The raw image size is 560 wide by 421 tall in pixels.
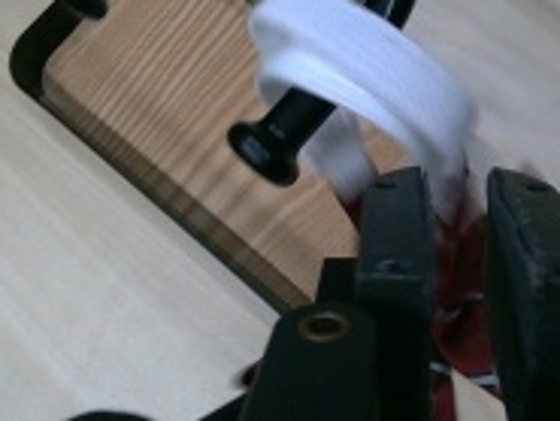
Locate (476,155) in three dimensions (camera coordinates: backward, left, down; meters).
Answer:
(-0.283, -0.088, -0.024)

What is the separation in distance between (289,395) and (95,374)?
26.5 cm

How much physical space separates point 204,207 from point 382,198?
20.8cm

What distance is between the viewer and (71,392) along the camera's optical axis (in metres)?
0.310

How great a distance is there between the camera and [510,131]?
0.281 metres

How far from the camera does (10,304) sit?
325 millimetres

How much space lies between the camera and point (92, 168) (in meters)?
0.327

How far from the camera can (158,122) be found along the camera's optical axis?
312 millimetres

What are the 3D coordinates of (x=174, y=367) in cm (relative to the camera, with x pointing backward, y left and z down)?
(-30.0, 4.4, 6.8)

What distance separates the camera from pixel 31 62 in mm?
326

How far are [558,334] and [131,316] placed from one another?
25.8 cm

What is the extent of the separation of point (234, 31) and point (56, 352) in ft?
0.542

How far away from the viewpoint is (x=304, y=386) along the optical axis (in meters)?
0.063

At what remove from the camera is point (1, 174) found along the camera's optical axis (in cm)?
33.8

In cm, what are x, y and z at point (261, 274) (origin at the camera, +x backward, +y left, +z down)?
(-28.6, 0.6, 2.7)

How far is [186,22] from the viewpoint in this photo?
0.317 metres

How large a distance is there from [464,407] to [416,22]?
17.3 centimetres

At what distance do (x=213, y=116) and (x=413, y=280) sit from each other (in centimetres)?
24.0
